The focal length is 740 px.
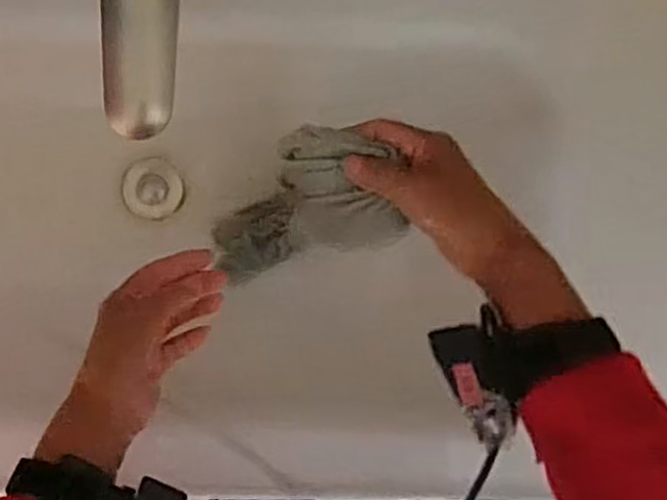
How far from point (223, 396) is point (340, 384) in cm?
11.9

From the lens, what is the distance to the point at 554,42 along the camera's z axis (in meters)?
0.65

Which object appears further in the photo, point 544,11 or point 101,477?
point 544,11

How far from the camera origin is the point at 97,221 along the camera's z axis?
26.73 inches

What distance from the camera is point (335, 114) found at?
0.70 metres

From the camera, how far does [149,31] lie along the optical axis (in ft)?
1.14

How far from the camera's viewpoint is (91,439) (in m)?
0.44

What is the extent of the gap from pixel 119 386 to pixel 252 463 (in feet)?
0.79

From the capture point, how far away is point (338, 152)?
0.52 m

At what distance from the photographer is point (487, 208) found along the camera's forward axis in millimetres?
491

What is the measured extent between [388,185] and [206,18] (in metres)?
0.27

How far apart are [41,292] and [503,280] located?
412mm

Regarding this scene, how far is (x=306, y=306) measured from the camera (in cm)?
74.2

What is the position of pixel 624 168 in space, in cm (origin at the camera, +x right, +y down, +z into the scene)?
(22.9, -7.1, 68.4)

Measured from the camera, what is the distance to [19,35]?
2.060 ft

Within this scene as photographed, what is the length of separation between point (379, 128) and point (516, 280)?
13.0 cm

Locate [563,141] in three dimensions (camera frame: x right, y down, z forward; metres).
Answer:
(0.178, -0.091, 0.660)

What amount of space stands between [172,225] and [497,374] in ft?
1.12

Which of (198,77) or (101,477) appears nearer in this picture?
(101,477)

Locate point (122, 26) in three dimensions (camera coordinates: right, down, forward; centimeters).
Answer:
(-10.3, -11.0, 34.2)
